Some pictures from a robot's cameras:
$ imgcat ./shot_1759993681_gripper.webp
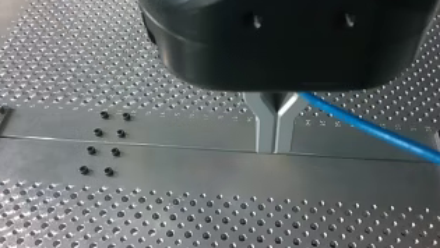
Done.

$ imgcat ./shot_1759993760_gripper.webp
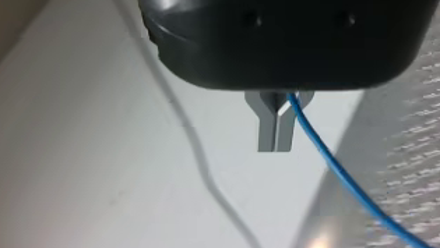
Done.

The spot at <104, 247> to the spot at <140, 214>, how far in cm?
5 centimeters

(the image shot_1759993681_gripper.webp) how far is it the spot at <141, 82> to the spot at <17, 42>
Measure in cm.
Looks like 23 centimeters.

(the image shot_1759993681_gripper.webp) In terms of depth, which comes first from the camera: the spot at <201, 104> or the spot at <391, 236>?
That would be the spot at <391, 236>.

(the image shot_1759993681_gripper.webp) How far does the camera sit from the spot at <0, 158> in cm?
Depth: 55 centimeters.

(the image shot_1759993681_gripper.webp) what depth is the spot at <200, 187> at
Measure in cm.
51 centimeters.

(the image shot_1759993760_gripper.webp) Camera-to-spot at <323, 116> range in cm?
Looks like 45 centimeters.

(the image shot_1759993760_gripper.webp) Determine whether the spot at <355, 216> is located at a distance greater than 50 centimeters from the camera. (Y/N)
N

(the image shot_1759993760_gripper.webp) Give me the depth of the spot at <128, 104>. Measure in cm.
Approximately 60 centimeters.

